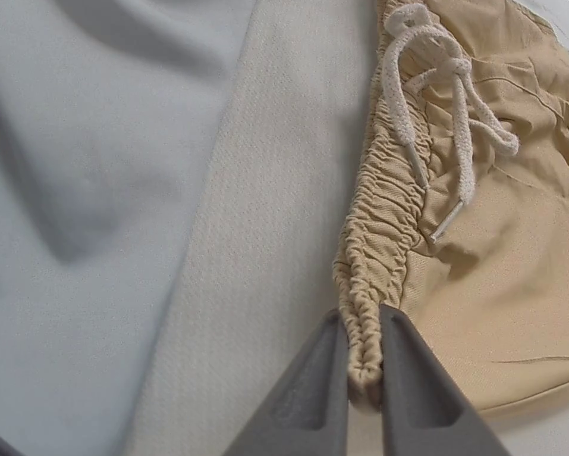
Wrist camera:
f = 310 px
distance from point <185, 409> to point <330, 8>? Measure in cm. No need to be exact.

21

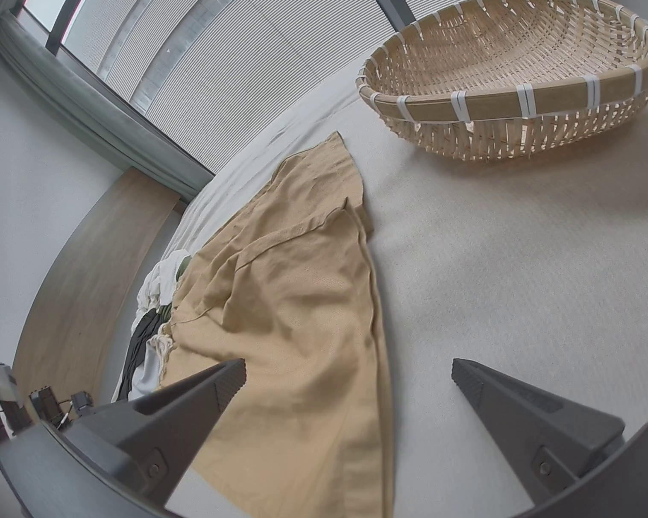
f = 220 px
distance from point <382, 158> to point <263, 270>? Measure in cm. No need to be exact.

16

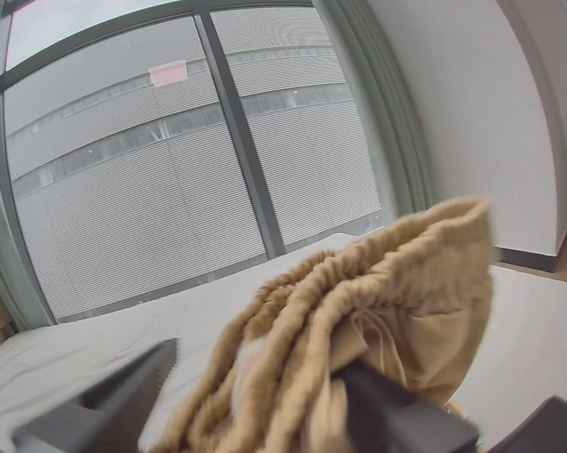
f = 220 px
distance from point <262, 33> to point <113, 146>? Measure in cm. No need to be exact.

108

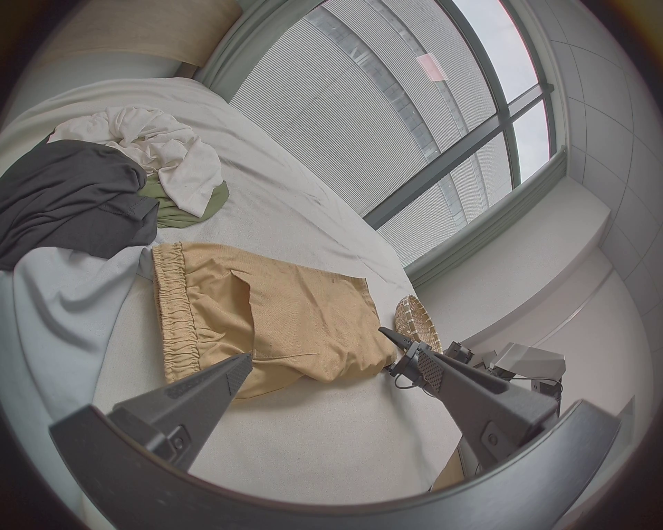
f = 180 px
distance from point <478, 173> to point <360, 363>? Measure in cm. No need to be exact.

181

